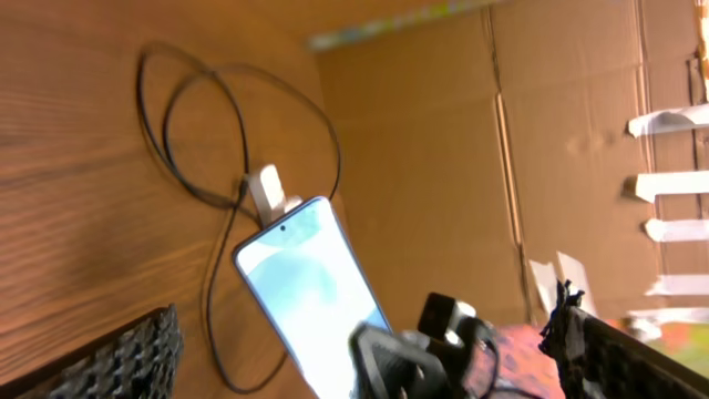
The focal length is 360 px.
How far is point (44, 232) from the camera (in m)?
0.260
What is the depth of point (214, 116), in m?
0.483
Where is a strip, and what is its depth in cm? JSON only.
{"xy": [656, 184], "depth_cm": 82.2}
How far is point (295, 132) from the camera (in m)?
0.743
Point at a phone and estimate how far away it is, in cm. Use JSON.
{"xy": [299, 269], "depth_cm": 23.5}
